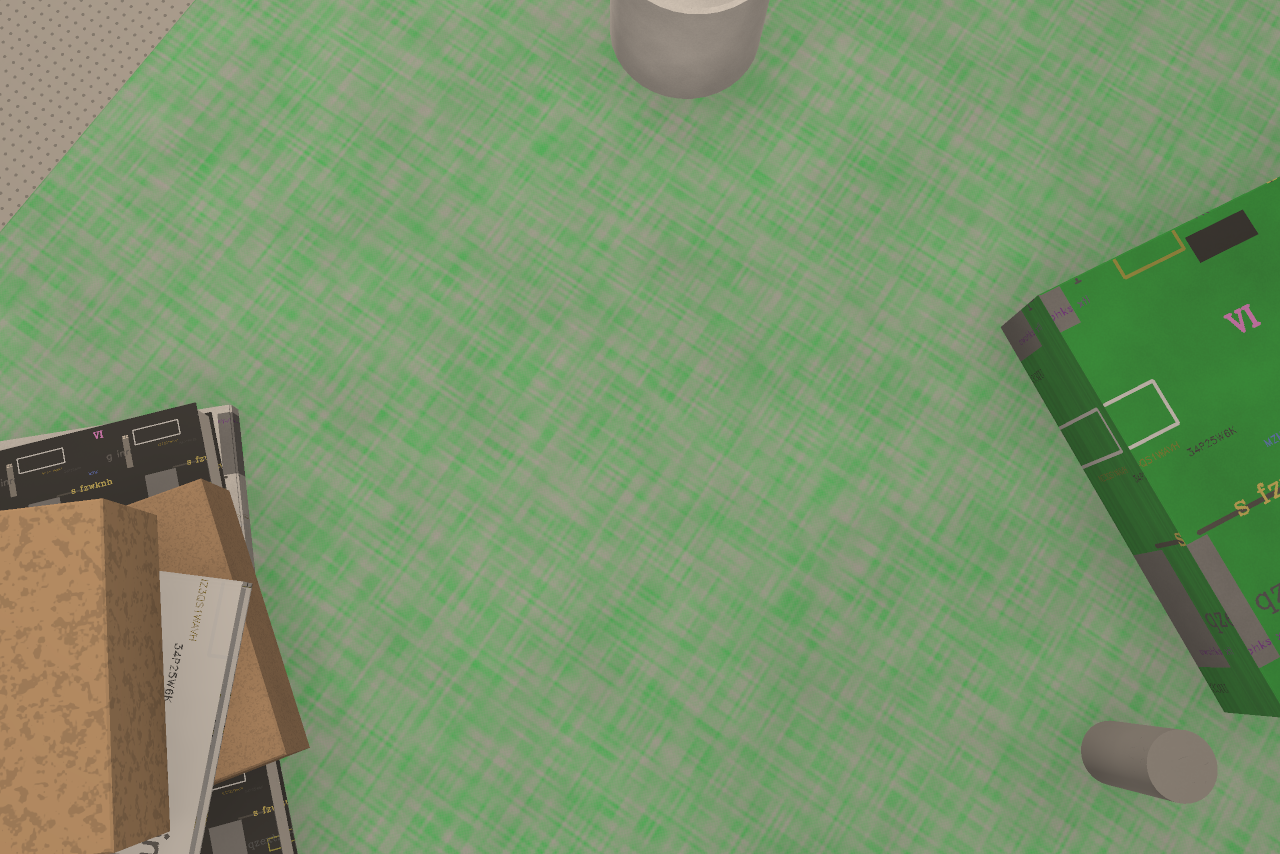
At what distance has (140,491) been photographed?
1.685 ft

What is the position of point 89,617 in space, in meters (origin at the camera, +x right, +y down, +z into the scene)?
(-0.198, 0.069, 0.402)

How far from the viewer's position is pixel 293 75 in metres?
0.593

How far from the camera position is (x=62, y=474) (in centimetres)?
51.4

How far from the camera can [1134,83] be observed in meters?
0.603

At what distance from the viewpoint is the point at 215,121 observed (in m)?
0.587

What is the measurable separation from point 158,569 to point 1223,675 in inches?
18.76

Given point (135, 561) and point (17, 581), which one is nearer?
point (17, 581)

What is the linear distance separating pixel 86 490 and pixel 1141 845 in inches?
20.37

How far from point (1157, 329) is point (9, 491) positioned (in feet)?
1.755

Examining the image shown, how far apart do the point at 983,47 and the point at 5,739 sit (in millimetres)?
559

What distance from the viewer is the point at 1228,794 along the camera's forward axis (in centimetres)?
52.9

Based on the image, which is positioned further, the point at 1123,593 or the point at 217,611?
the point at 1123,593

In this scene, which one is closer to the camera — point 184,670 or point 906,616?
point 184,670

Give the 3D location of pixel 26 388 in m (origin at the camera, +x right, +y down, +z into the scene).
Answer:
(-0.305, -0.019, 0.556)

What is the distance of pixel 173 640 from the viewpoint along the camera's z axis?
0.451 metres

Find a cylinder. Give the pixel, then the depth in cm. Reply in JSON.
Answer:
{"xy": [1150, 760], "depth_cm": 46.6}

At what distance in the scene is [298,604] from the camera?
0.537 m
